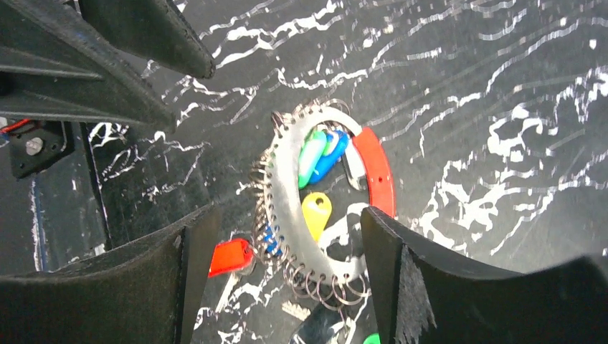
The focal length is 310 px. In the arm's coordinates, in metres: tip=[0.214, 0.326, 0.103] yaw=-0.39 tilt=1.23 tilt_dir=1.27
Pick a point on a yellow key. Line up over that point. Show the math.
Yellow key: pixel (315, 203)
Going straight down, the gripper lands at: (322, 237)
Error right in the picture ≈ -0.004 m
Error up in the picture ≈ 0.024 m
Picture right, in the arm's axes = (cos(yaw), sin(yaw)) = (cos(-0.39), sin(-0.39)) = (0.925, -0.380)
Picture up, in the arm's axes = (-sin(yaw), cos(yaw)) = (0.380, 0.925)
Move = error right × picture right + error up × picture up = -0.004 × (0.925, -0.380) + 0.024 × (0.380, 0.925) = (0.005, 0.024) m
New position = tip + move = (0.214, 0.326) + (0.005, 0.024) = (0.219, 0.350) m
Distance to move = √(0.005² + 0.024²) = 0.025 m
Already lined up (within 0.02 m)? 0.025 ≥ 0.02, so no
